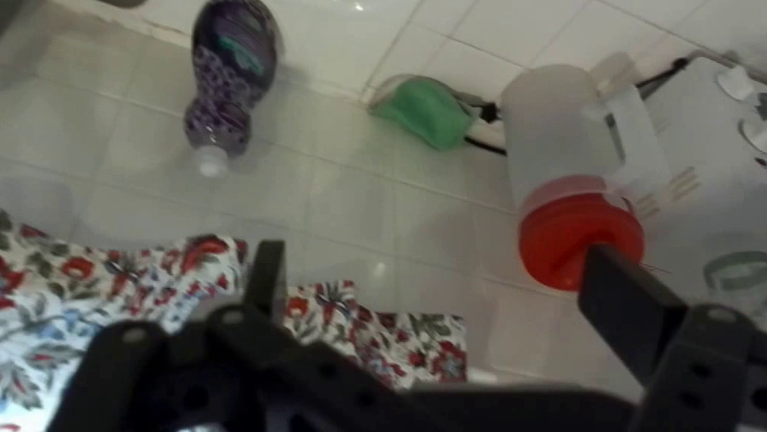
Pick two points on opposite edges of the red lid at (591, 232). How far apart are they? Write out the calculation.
Actual size ≈ 11.6 cm
Edges: (523, 264), (632, 214)
Size in pixels = √((632 - 523)² + (264 - 214)²) = 120 px
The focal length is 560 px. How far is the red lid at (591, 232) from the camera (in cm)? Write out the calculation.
Depth = focal length · actual size / size in pixels = 560 · 11.6 / 120 = 54.1 cm
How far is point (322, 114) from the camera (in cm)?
70.3
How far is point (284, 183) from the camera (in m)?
0.623
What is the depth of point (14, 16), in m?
0.552
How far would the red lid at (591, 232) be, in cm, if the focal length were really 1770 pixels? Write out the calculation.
Depth = focal length · actual size / size in pixels = 1770 · 11.6 / 120 = 171.1 cm
